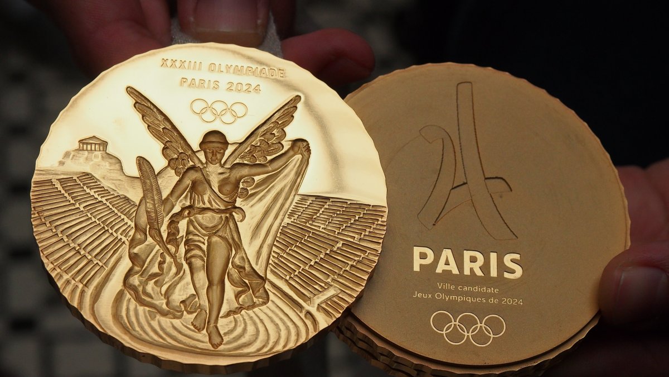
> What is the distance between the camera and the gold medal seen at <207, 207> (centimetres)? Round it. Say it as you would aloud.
twenty-three centimetres
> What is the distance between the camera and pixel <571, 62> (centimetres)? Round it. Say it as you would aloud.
thirty-three centimetres
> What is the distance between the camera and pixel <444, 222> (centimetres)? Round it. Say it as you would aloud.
twenty-four centimetres
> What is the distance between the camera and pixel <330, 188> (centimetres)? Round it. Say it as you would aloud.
twenty-three centimetres
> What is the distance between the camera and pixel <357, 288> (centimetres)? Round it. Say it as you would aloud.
twenty-two centimetres
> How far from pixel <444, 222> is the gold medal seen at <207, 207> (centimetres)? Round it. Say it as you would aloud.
six centimetres
